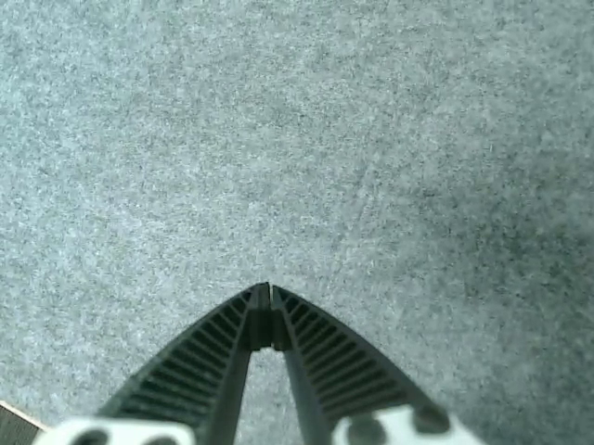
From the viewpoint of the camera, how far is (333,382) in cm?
8.9

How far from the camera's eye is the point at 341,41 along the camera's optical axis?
279 millimetres

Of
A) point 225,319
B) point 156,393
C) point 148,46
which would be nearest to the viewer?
point 156,393

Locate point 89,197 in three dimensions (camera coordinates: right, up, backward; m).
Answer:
(-0.145, 0.018, -0.296)

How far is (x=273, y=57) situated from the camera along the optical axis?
0.284 meters

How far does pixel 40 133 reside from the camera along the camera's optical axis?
11.99 inches

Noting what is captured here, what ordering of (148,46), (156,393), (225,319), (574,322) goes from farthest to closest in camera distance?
1. (148,46)
2. (574,322)
3. (225,319)
4. (156,393)

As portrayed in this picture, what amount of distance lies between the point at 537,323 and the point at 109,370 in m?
0.273

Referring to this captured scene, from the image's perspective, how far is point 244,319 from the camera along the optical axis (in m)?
0.115

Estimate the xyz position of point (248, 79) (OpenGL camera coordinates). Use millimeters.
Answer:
(-32, 98, -286)

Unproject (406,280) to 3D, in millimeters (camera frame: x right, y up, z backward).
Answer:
(69, -36, -260)

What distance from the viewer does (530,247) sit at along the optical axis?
0.826ft

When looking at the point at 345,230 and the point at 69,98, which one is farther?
the point at 69,98

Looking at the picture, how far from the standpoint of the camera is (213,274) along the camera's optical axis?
27.9 centimetres

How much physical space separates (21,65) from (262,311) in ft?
1.004

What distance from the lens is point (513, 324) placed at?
0.249 m

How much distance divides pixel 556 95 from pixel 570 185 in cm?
5.6

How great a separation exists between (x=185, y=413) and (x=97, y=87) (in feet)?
0.932

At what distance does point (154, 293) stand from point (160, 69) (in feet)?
0.514

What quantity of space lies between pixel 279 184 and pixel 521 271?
15.7 centimetres

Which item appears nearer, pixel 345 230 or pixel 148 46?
pixel 345 230

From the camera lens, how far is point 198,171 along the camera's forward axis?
0.287 meters

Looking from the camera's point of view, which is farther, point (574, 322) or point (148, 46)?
point (148, 46)
